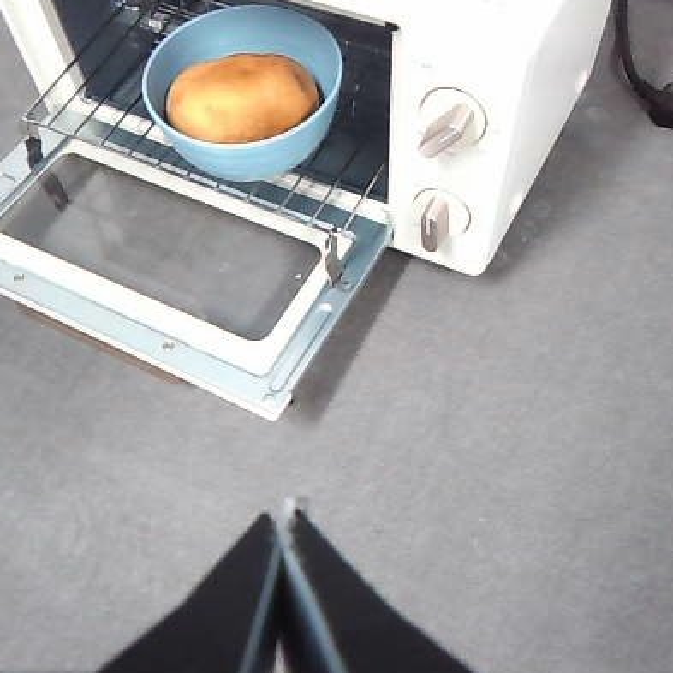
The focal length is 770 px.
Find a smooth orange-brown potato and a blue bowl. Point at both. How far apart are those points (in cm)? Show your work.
Smooth orange-brown potato: pixel (245, 96), depth ~ 45.2 cm
Blue bowl: pixel (257, 28), depth ~ 48.2 cm
Difference in the image plane ~ 5.3 cm
Depth difference = 48.2 - 45.2 = 3.0 cm
Distance = sqrt(difference in the image plane**2 + depth difference**2) = sqrt(5.3**2 + 3.0**2) = 6.1 cm
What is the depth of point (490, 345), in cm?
51.9
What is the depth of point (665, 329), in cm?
51.3
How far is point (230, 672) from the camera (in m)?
0.08
